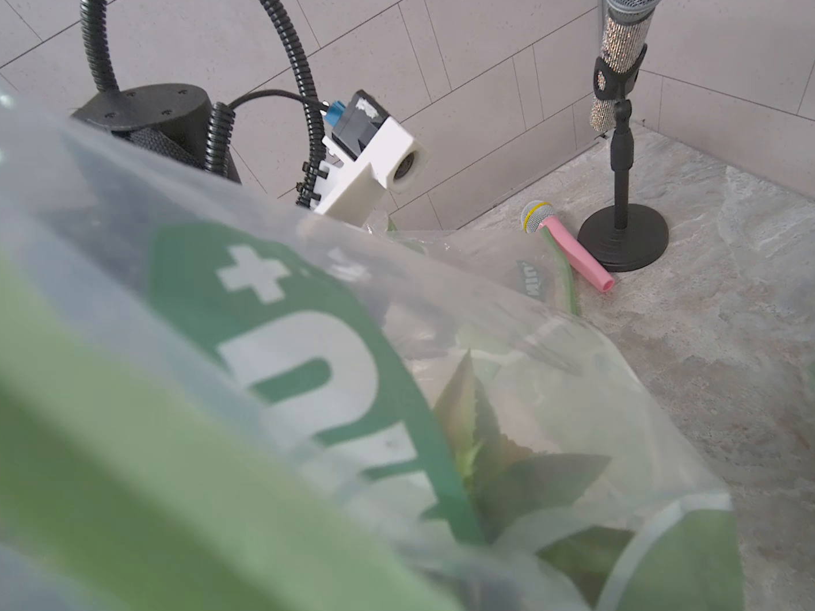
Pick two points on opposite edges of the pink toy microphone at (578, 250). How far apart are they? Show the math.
Actual size ≈ 16.3 cm
Edges: (525, 208), (612, 277)
Size in the image = √((612 − 525)² + (277 − 208)²) = 111 px
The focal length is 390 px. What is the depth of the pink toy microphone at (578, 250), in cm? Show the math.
Distance = focal length × actual size ÷ size in the image = 390 × 16.3 ÷ 111 = 57.3 cm
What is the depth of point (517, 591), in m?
0.065
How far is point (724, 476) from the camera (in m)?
0.348
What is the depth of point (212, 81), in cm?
51.6
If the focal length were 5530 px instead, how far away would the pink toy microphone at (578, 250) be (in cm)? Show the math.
Distance = focal length × actual size ÷ size in the image = 5530 × 16.3 ÷ 111 = 812.1 cm
